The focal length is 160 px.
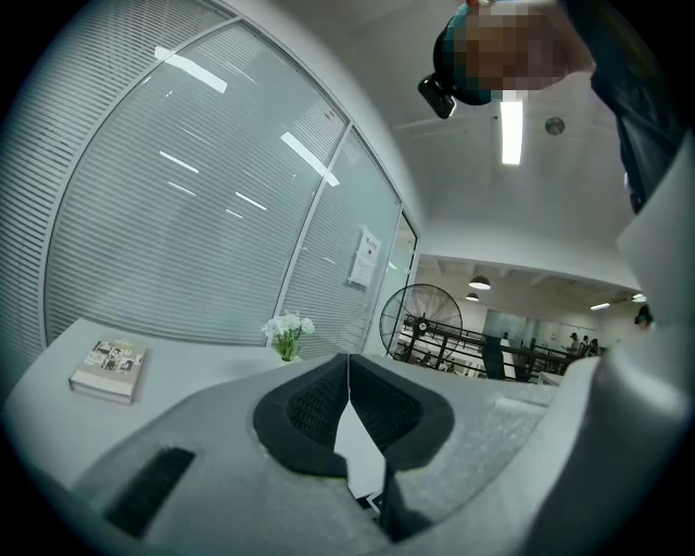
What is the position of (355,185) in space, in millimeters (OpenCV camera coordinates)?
(58, -708, 1185)

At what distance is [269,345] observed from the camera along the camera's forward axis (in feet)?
2.69

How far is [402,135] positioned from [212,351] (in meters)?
2.70

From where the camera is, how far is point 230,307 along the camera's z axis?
657 mm

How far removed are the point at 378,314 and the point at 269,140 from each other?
177.8cm

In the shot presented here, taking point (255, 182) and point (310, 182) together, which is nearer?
point (255, 182)

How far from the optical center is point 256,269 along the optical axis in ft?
2.42

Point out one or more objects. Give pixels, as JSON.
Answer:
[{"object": "book", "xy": [110, 367]}]

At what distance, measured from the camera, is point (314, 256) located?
1001 millimetres

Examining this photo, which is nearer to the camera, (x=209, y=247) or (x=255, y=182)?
(x=209, y=247)

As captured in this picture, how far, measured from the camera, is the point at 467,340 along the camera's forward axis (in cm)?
185.1

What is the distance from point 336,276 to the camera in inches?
46.68

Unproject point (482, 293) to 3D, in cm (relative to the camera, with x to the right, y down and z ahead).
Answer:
(550.1, 74.7, 559.2)

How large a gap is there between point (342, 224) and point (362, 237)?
0.26 meters

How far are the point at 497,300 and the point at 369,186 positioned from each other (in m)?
7.27

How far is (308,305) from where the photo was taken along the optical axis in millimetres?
1029

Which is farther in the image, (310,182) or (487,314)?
(487,314)

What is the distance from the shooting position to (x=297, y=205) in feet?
2.76
